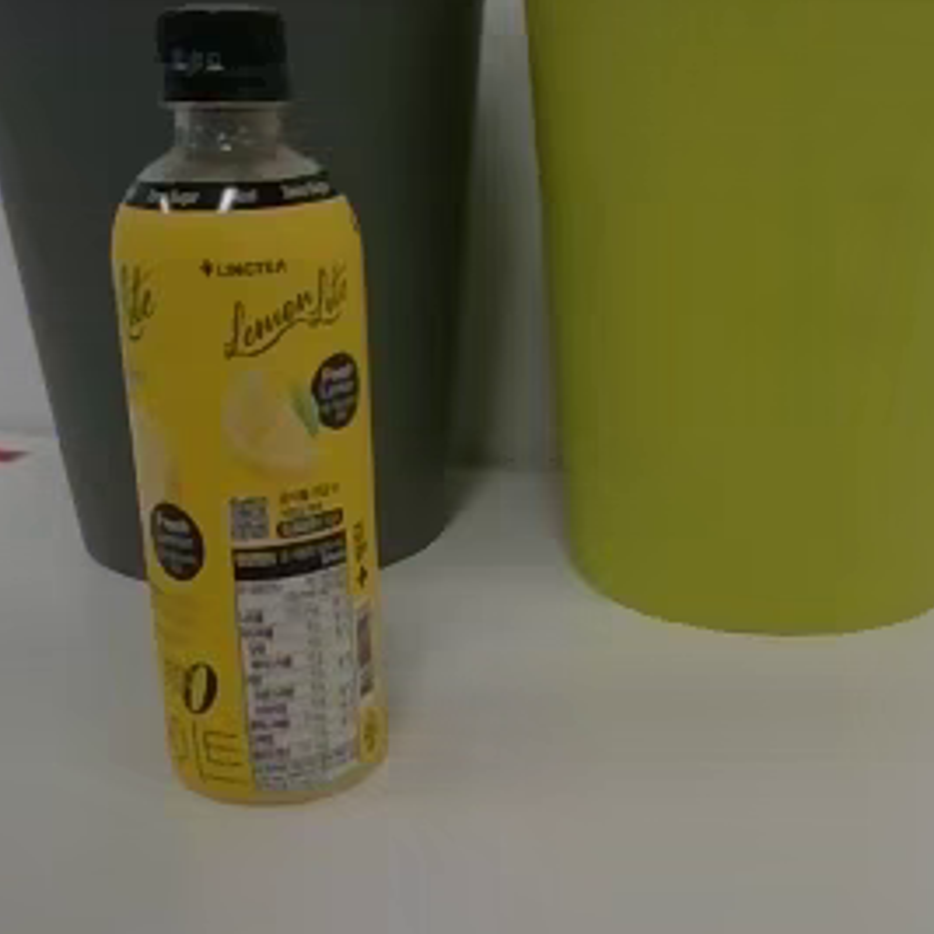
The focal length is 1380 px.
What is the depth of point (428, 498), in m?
0.571
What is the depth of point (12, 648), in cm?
48.6
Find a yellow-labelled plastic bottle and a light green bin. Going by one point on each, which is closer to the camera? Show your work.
Yellow-labelled plastic bottle: at (253, 449), depth ≈ 34.2 cm
Light green bin: at (799, 285), depth ≈ 44.1 cm
Compare the depths: 34.2 < 44.1
Closer to the camera: yellow-labelled plastic bottle
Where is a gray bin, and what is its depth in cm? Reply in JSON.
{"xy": [411, 197], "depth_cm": 49.4}
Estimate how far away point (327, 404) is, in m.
0.348
